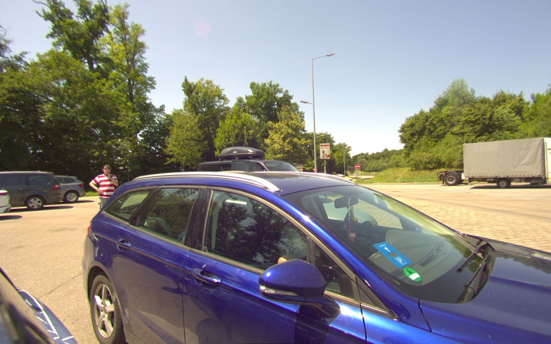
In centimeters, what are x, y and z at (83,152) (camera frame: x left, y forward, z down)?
(1833, 2799, -173)

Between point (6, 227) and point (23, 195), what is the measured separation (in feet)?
15.5

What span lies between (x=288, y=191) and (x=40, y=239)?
287 inches

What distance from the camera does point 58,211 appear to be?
12392 millimetres

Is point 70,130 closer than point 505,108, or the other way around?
point 70,130

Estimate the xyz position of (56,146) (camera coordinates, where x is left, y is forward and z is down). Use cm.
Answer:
(1809, 2408, -203)

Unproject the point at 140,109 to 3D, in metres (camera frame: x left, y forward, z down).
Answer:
(16.61, 36.32, -7.58)

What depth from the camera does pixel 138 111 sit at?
3529cm

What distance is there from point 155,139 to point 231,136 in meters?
10.7

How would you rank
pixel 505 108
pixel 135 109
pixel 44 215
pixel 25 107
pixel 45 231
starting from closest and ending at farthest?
pixel 45 231
pixel 44 215
pixel 25 107
pixel 135 109
pixel 505 108

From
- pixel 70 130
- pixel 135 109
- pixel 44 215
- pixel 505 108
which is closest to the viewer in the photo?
pixel 44 215

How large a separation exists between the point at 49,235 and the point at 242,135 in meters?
32.6

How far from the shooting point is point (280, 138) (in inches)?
942

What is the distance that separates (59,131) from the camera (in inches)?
994

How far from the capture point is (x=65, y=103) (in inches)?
1004

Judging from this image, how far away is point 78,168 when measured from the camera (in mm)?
26768

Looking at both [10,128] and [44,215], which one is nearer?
[44,215]

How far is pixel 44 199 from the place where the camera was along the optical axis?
1294 centimetres

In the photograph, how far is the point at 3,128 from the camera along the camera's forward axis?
2079 centimetres

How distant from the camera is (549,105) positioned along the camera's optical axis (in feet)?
107

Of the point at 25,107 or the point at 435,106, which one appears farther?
the point at 435,106

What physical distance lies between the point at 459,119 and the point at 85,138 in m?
44.6

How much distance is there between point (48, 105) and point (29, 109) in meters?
1.31
